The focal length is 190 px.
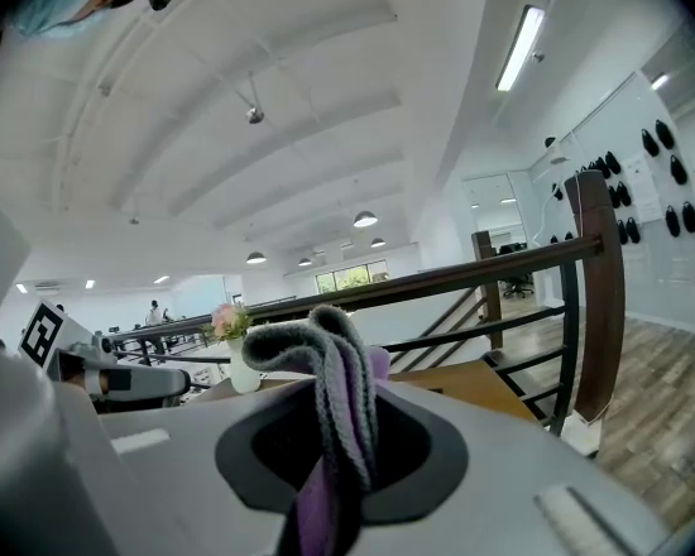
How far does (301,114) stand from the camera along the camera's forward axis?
3.00m

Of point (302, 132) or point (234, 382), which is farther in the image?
point (302, 132)

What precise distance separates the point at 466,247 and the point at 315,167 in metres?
3.91

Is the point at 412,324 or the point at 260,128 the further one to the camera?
the point at 260,128

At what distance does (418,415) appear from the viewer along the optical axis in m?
0.06

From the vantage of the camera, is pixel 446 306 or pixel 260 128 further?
pixel 260 128

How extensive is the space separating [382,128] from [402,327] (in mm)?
4119

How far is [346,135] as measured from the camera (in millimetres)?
3704

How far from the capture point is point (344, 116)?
323.7 centimetres

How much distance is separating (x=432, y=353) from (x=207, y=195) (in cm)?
611.4

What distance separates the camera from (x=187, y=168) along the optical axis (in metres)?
3.29

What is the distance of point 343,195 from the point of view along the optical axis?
5.46m

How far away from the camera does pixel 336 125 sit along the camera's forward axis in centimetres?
341.5

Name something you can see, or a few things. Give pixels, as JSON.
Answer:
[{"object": "cloth", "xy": [334, 410]}]

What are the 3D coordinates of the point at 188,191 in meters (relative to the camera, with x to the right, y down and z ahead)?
(-4.105, -2.305, 3.969)

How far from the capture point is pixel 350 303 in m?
0.84

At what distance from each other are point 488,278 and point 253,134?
4.51m

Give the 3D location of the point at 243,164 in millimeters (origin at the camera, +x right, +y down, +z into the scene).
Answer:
(-2410, -2657, 3839)
